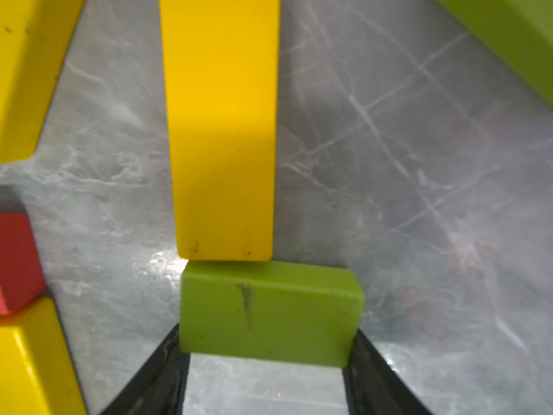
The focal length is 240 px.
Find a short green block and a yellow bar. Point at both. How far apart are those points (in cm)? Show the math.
Short green block: at (272, 310), depth ≈ 7.5 cm
Yellow bar: at (220, 29), depth ≈ 5.9 cm
Offset across the image ≈ 7.3 cm
Depth offset = 7.5 - 5.9 = 1.6 cm
Straight-line distance = √(offset across the image² + depth offset²) = √(7.3² + 1.6²) = 7.5 cm
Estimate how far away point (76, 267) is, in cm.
9.1
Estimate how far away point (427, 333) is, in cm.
10.0
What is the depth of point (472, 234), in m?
0.09
